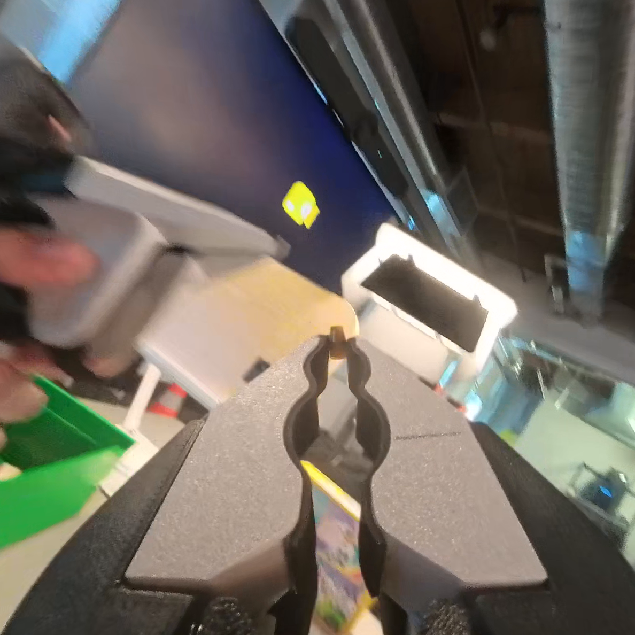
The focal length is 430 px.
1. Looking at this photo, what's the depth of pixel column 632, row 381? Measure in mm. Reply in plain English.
Pixel column 632, row 381 sits 4226 mm from the camera.
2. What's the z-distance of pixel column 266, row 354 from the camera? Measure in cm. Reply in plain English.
The z-distance from the camera to pixel column 266, row 354 is 60.9 cm.
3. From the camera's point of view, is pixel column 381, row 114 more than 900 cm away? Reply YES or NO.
NO.
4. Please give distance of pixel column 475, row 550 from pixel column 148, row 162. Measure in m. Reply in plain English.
The distance of pixel column 475, row 550 from pixel column 148, row 162 is about 1.596 m.
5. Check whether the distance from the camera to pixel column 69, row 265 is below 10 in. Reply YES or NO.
YES.
